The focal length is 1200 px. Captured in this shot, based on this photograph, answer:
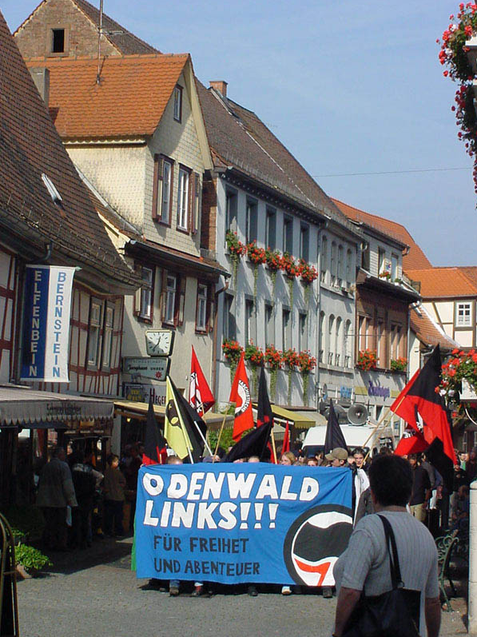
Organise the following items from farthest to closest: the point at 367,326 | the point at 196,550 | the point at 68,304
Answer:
the point at 367,326, the point at 68,304, the point at 196,550

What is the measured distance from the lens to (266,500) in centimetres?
1481

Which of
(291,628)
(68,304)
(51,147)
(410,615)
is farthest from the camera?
(51,147)

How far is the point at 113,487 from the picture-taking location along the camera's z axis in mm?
21703

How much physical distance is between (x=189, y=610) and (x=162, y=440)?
4.87m

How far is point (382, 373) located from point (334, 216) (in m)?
8.60

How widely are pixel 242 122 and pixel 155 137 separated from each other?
1543 centimetres

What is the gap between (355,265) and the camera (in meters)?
46.9

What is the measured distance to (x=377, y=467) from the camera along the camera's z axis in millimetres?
5675

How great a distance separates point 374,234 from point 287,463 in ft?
106

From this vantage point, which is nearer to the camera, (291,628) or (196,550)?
(291,628)

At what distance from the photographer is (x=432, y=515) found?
19657 mm

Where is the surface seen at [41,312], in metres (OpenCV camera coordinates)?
(-3.53, -0.11, 21.52)

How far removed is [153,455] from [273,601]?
3075 millimetres

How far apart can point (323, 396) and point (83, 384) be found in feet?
59.1

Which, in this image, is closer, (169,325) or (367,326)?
(169,325)

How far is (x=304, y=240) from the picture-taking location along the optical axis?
41189mm

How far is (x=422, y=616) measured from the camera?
18.2 feet

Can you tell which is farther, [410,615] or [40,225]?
[40,225]

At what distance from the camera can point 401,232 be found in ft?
219

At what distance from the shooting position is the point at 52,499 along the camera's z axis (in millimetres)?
18747

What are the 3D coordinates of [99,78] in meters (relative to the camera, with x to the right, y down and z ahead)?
(-3.69, -6.36, 31.76)

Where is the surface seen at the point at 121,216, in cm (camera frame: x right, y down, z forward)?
(-287, -250, 2947)
